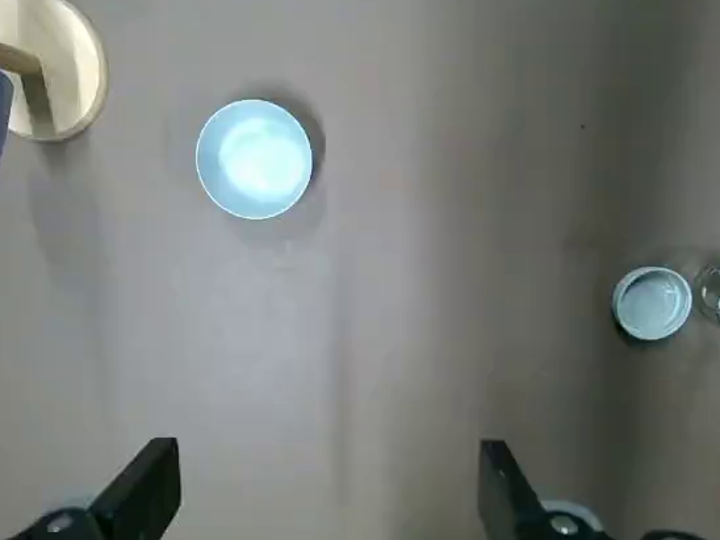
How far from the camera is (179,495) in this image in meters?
0.138

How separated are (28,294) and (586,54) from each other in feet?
2.263

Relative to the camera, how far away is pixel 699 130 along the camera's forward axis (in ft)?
1.831

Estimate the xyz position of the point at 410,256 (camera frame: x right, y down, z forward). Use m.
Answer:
(0.058, -0.015, 0.587)

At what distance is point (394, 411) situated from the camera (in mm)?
623

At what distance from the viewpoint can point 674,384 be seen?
61.2 centimetres

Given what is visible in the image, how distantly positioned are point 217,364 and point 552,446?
42.6 centimetres

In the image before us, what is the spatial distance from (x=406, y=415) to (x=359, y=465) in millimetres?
90

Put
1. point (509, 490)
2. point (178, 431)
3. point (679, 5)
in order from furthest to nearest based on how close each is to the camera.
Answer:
point (178, 431), point (679, 5), point (509, 490)

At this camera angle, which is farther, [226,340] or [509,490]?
[226,340]

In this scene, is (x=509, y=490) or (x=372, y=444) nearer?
(x=509, y=490)

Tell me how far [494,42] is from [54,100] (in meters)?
0.478

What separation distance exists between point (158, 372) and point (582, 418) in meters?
0.524

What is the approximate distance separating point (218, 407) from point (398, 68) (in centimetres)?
44.9

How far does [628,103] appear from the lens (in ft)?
1.817

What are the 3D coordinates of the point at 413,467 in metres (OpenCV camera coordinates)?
(0.067, 0.249, 0.636)

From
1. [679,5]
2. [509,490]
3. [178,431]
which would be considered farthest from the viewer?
[178,431]

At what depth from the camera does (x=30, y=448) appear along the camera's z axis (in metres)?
0.638

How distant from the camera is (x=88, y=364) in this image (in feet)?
2.022

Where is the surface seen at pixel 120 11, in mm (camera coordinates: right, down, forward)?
(-255, -275, 543)

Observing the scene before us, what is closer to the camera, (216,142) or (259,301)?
(216,142)

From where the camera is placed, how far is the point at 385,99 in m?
0.556

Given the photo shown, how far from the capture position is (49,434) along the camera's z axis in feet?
2.080
